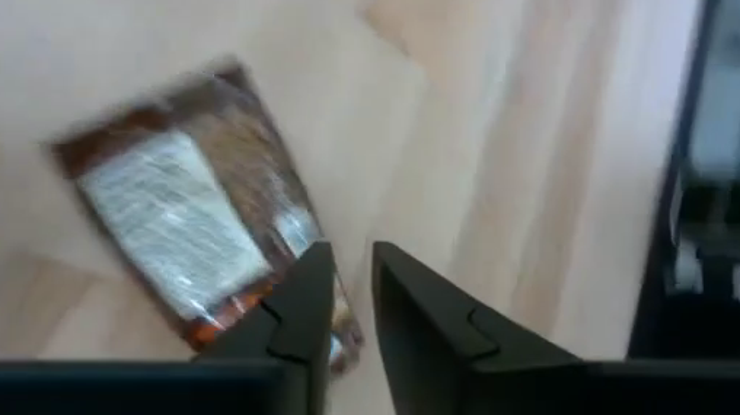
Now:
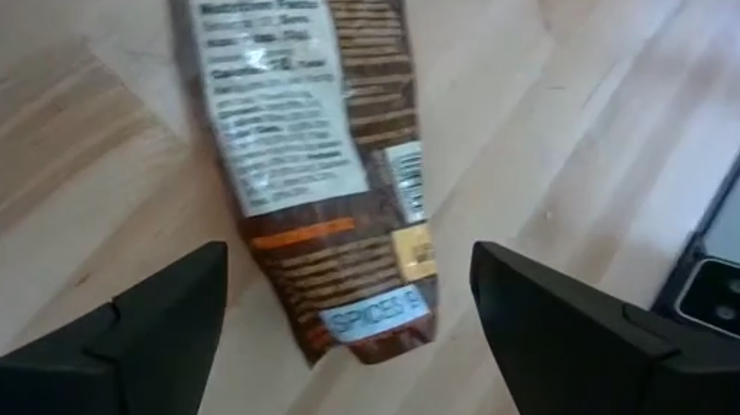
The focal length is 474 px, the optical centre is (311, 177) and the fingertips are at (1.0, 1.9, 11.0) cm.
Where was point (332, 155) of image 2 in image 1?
[230, 248]
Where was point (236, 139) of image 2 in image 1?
[151, 264]
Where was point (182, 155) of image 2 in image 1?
[122, 289]
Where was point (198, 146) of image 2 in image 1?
[131, 278]
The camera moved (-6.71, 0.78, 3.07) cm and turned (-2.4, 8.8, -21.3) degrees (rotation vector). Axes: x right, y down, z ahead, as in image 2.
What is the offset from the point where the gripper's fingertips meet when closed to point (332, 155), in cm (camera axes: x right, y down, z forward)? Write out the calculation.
Match in image 1: (230, 248)
Lens distortion: small
Corrected for the turn = (230, 248) rotated by (2.4, -8.8, 21.3) degrees = (137, 182)
Disparity in x = 137 - 332 = -195 px
Pixels from centre = 137 - 311 = -174 px
Depth = (focal length * move right - pixels from centre * move ahead) / disparity = (474 * (-6.71) - (-174) * 3.07) / (-195) = (-3180.54 - (-534.18)) / (-195) = -2646.36 / (-195) = 13.6 cm
Right of the camera = (x - centre x) * depth / focal length = (332 - 311) * 13.6 / 474 = 0.6 cm
Down from the camera = (y - centre y) * depth / focal length = (155 - 177) * 13.6 / 474 = -0.6 cm
From the fingertips = (right, down, depth) - fingertips = (0.6, -0.6, 13.6) - (1.0, 1.9, 11.0) = (-0.4, -2.5, 2.6) cm
Between the fingers? no
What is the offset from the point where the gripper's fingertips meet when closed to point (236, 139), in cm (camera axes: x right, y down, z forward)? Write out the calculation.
Match in image 1: (151, 264)
Lens distortion: small
Corrected for the turn = (151, 264) rotated by (2.4, -8.8, 21.3) degrees = (48, 167)
Disparity in x = 48 - 236 = -188 px
Pixels from centre = 48 - 311 = -263 px
Depth = (focal length * move right - pixels from centre * move ahead) / disparity = (474 * (-6.71) - (-263) * 3.07) / (-188) = (-3180.54 - (-807.41)) / (-188) = -2373.13 / (-188) = 12.6 cm
Right of the camera = (x - centre x) * depth / focal length = (236 - 311) * 12.6 / 474 = -2.0 cm
Down from the camera = (y - centre y) * depth / focal length = (139 - 177) * 12.6 / 474 = -1.0 cm
From the fingertips = (right, down, depth) - fingertips = (-2.0, -1.0, 12.6) - (1.0, 1.9, 11.0) = (-3.0, -2.9, 1.6) cm
Between the fingers? no
